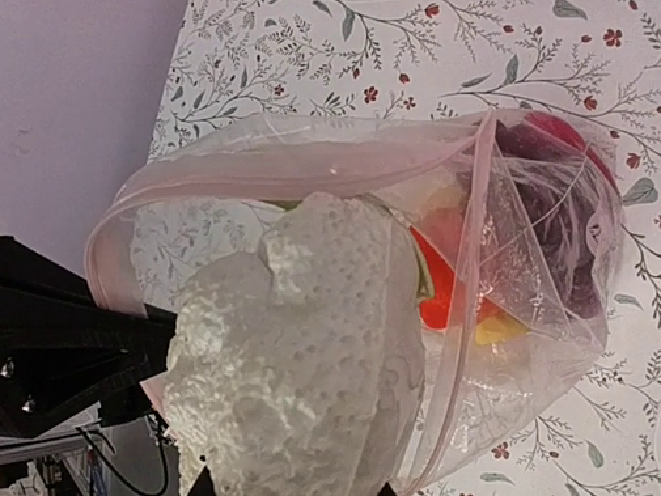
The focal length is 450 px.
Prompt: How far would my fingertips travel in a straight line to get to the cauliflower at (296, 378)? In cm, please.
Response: 3.3 cm.

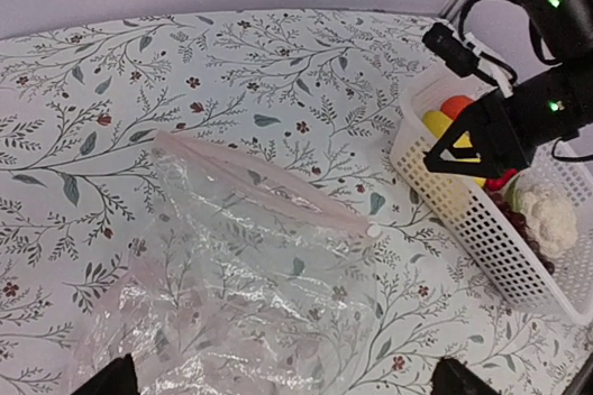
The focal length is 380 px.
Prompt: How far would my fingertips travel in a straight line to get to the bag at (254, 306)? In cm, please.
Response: 24.9 cm.

